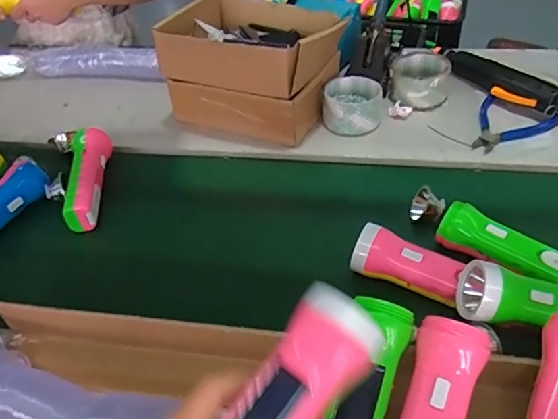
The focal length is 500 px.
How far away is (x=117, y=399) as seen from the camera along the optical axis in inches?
15.87

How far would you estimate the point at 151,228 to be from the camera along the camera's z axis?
695 millimetres

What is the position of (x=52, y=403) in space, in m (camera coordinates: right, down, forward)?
(-0.181, 0.154, 0.400)

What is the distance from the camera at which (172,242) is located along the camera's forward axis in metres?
0.709

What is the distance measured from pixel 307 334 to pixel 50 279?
0.498 m

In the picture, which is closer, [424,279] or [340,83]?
[424,279]

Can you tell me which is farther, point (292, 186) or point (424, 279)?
point (292, 186)

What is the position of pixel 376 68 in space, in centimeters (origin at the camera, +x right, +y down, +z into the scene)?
(15.8, -22.7, 80.8)

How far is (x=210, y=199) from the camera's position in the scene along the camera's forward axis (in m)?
0.701

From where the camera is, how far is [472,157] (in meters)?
0.667

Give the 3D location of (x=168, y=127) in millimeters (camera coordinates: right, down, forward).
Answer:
(-169, -125, 765)

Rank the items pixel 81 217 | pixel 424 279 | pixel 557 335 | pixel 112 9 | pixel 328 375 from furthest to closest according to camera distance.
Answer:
pixel 112 9 → pixel 81 217 → pixel 424 279 → pixel 557 335 → pixel 328 375

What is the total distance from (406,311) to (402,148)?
35.0 centimetres

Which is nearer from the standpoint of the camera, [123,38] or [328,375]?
[328,375]

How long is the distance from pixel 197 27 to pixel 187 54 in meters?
0.104

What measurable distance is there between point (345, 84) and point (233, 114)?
0.572 ft

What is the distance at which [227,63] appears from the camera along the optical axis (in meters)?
0.662

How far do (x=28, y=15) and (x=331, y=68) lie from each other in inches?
25.30

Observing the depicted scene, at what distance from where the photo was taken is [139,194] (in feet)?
2.293

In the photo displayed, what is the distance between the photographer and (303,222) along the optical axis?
715 millimetres

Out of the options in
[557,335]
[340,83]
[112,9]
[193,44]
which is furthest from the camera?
[112,9]

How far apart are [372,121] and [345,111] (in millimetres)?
54

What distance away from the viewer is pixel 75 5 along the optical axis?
102.4 centimetres
